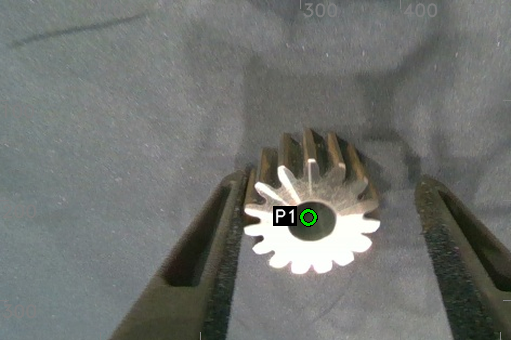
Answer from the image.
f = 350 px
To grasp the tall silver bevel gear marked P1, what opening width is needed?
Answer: About 0.043 meters
